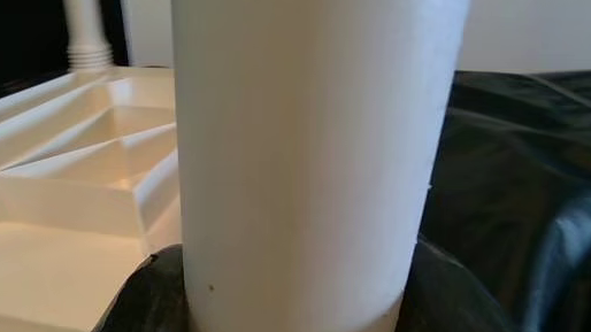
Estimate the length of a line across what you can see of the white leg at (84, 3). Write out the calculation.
Real size ≈ 3.8 cm
Endpoints: (64, 7), (97, 2)
Apparent size = √((97 - 64)² + (7 - 2)²) = 33 px
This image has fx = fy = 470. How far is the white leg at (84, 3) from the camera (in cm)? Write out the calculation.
Distance = focal length · real size / apparent size = 470 · 3.8 / 33 = 54.1 cm
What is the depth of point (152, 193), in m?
0.283
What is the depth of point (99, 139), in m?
0.398
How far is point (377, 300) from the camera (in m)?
0.062
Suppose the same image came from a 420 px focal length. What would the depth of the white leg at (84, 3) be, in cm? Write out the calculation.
Distance = focal length · real size / apparent size = 420 · 3.8 / 33 = 48.4 cm
